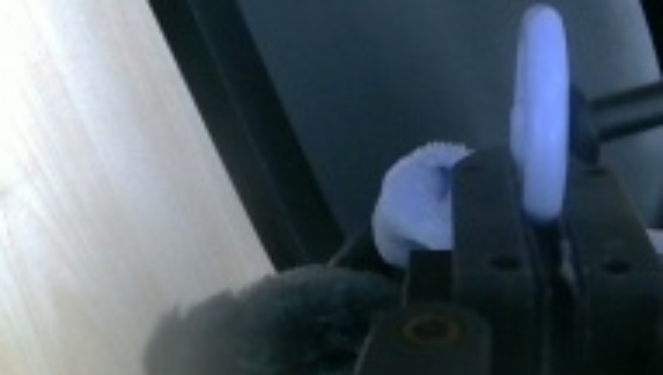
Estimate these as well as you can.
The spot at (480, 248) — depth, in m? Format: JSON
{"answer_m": 0.083}
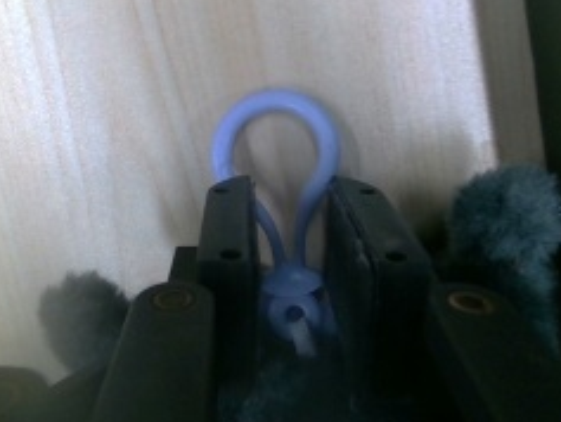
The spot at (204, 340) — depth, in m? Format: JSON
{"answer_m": 0.063}
